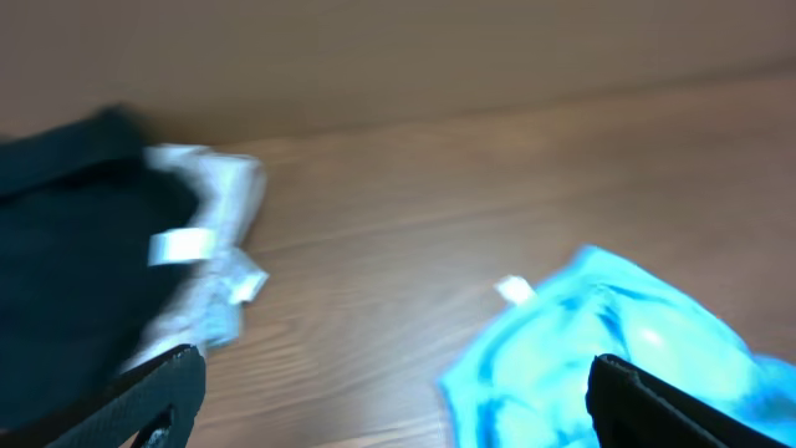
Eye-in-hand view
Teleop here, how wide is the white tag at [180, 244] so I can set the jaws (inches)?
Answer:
1.1 inches
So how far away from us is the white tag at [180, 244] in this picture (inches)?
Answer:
13.2 inches
